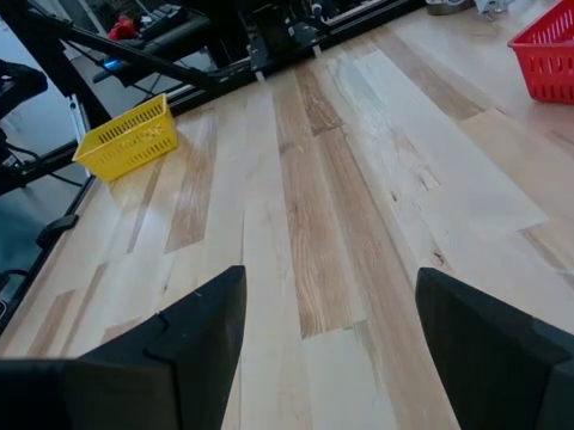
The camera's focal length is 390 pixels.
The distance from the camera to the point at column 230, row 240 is 36.3 cm.
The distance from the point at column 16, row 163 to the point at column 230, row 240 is 66.1 cm.
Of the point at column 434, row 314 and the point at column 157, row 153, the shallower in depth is the point at column 434, row 314.
